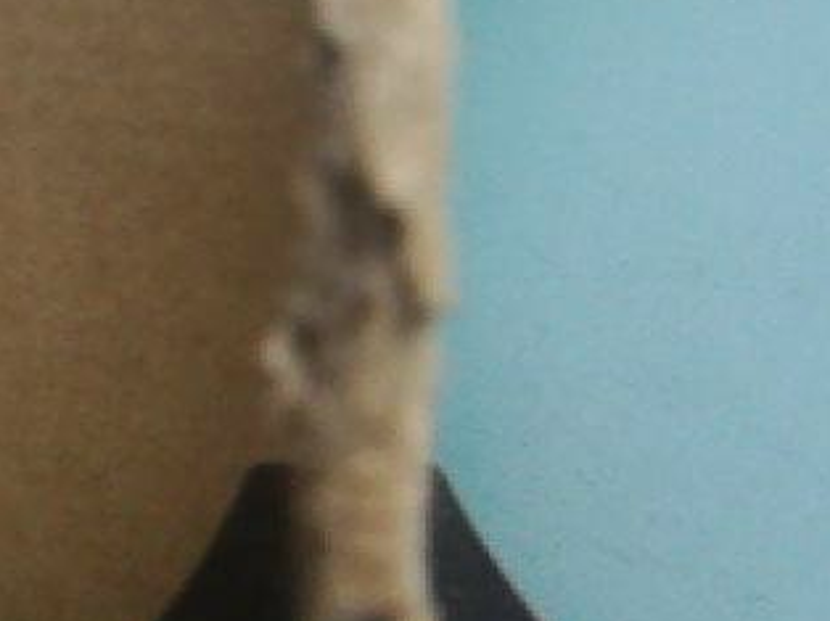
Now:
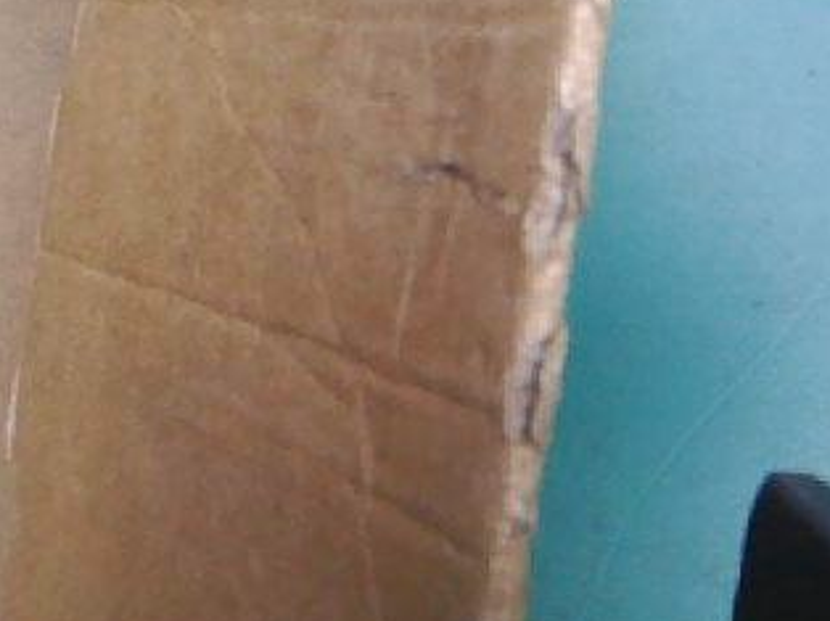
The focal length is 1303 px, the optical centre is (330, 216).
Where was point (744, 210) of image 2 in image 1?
[489, 530]
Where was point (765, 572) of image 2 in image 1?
on the gripper
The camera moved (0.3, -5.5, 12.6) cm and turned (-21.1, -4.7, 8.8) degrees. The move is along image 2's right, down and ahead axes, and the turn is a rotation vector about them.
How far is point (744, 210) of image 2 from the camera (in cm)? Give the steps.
Match in image 1: (489, 530)
Lens distortion: small
Without the rotation = (489, 530) rotated by (21.1, 4.7, -8.8) degrees = (605, 9)
Disparity in y = 9 − 210 = -201 px
Pixels from centre = 9 − 216 = -207 px
Depth = (focal length × move down − pixels from centre × move ahead) ÷ disparity = (1303 × (-5.5) − (-207) × 12.6) ÷ (-201) = (-7166.5 − (-2608.2)) ÷ (-201) = -4558.3 ÷ (-201) = 22.7 cm
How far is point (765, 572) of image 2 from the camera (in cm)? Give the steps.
Match in image 1: it moves with the camera, so can't triangulate
Depth ≈ 11.4 cm
